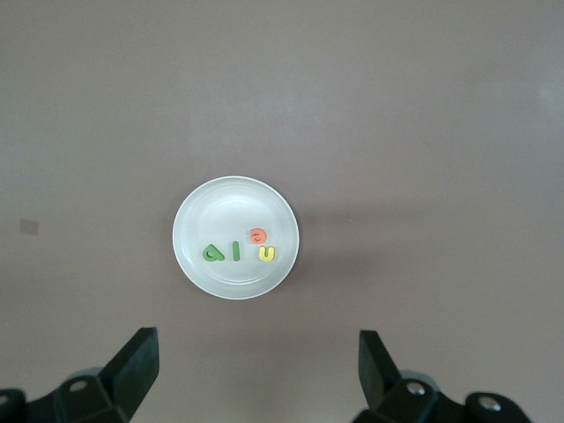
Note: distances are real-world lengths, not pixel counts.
(1) Report the point-to-point distance between the spot at pixel <332, 210> and the spot at pixel <205, 322>.
Solution: 11.3in
(2) If you measured straight from the spot at pixel <98, 175> to the spot at pixel <126, 394> with a ruler, what would you get?
Solution: 19.8in
(3) How far away from the viewer does the spot at pixel <126, 394> sit?
Solution: 4.7in
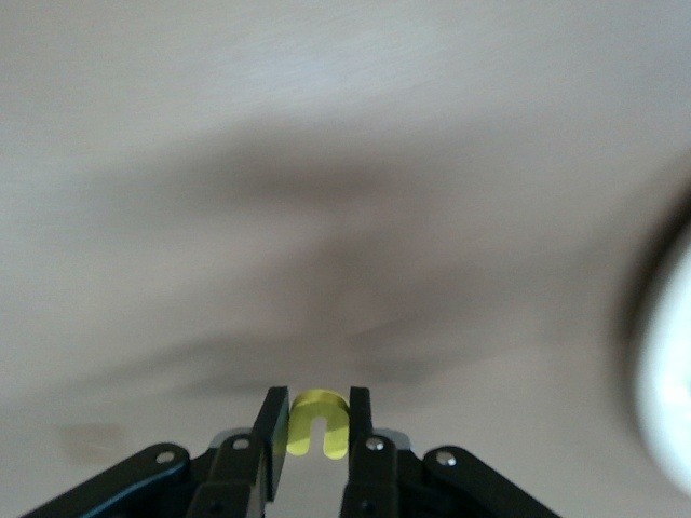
(4) Report the point-to-point distance between the spot at pixel <528, 392> and the spot at pixel <410, 70>.
Solution: 6.1in
(5) If you measured straight from the spot at pixel <513, 101> to the spot at pixel <190, 18> with a ruler, what would you get?
Solution: 4.8in
(6) How far away from the viewer does the spot at pixel <410, 70> sit?
Solution: 6.1in
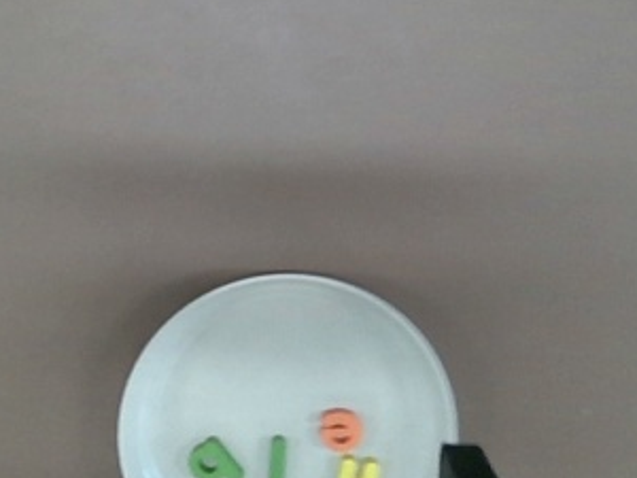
(7) Report the point-to-point distance between the spot at pixel <614, 313> and the spot at pixel <289, 205>.
Solution: 8.2in
(8) If you measured straight from the spot at pixel <340, 430> to the spot at pixel <362, 105> with a ruler, what would you get?
Solution: 7.7in
(9) How far away from the viewer does the spot at pixel <362, 105> sit?
Solution: 19.0in
